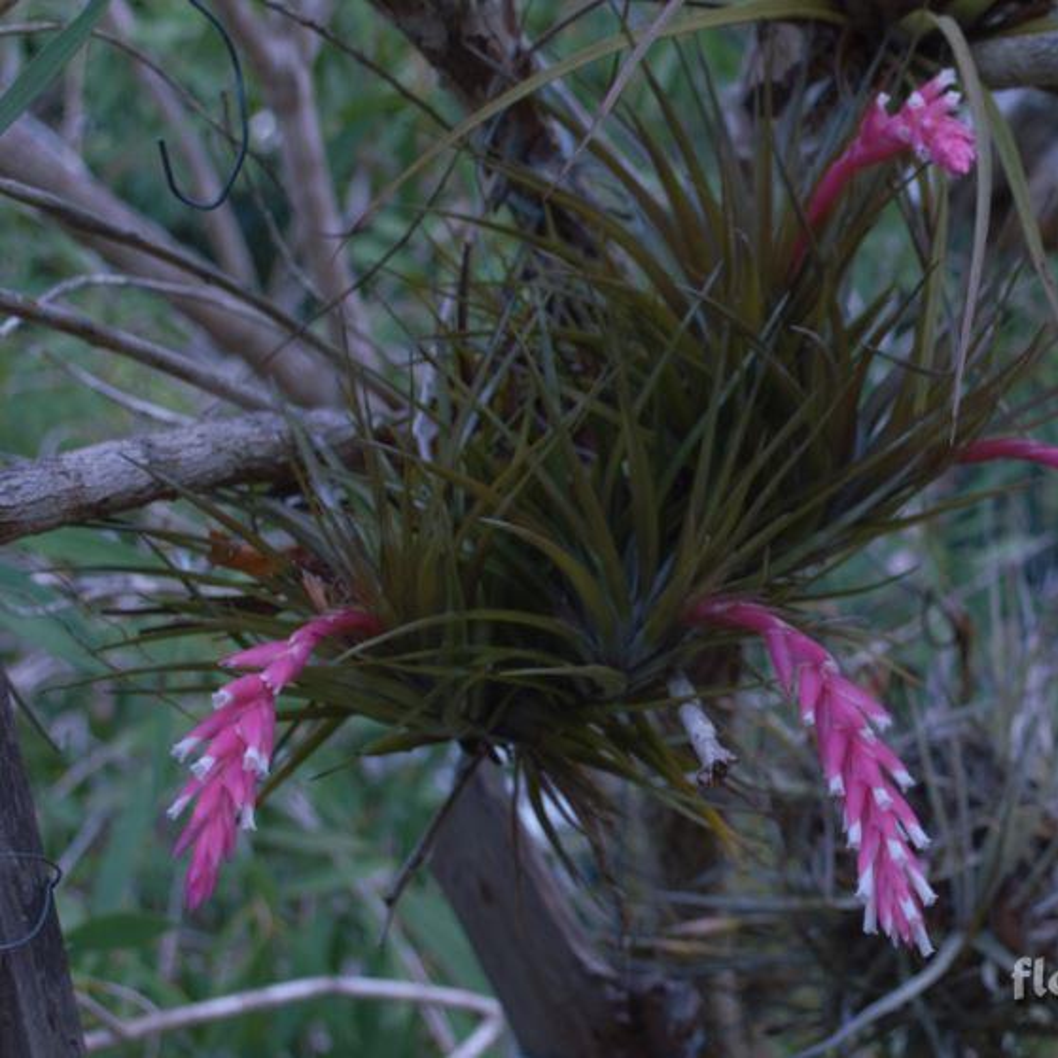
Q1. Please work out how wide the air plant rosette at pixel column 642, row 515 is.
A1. ~27.6 centimetres

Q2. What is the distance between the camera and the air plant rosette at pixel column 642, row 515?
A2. ~78.8 centimetres

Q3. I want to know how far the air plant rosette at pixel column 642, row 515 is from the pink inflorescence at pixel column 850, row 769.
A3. ~12.2 centimetres

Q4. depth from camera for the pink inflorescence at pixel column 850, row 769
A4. ~71.0 centimetres

